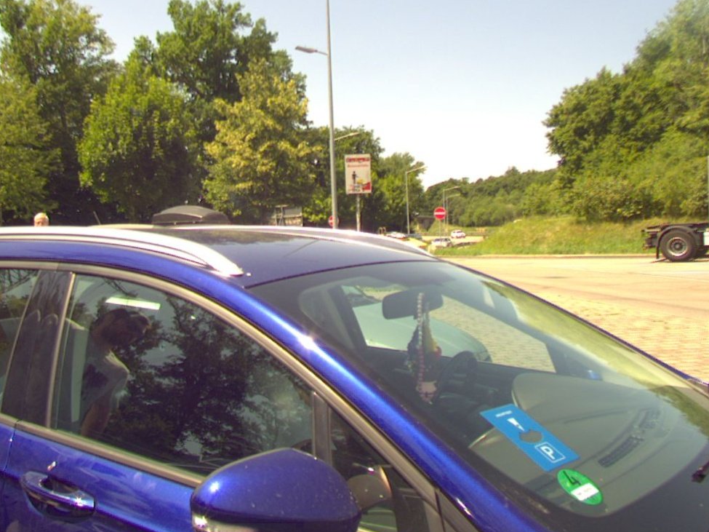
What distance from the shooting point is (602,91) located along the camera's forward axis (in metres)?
49.2

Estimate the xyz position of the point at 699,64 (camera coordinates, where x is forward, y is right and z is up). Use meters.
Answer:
(46.74, 19.86, 11.68)

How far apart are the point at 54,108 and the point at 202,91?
26.6 metres

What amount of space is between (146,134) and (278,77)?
11.0 m

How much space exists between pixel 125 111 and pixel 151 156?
8.77 feet

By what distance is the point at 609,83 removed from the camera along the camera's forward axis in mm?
50156

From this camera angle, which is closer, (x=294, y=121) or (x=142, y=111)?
(x=294, y=121)

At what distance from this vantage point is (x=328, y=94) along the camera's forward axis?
27.1 metres

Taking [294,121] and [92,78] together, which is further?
[92,78]

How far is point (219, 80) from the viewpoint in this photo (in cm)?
6962

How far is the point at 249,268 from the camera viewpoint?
2.57 metres

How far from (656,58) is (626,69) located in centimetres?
194

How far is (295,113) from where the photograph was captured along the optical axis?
2444 cm

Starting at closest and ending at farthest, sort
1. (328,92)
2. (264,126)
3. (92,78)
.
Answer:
(264,126)
(328,92)
(92,78)

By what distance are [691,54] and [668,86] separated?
15.7ft

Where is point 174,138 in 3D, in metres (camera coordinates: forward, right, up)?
(33.65, -8.69, 5.91)

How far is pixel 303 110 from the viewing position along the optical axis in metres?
24.1

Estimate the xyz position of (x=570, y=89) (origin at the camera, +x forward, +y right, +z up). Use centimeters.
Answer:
(5331, 1456, 1194)

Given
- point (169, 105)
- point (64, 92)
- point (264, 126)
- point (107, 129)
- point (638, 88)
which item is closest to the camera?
point (264, 126)

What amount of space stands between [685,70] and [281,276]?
50.6 m

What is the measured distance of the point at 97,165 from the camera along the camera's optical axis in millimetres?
32713

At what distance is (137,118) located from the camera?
3330 centimetres
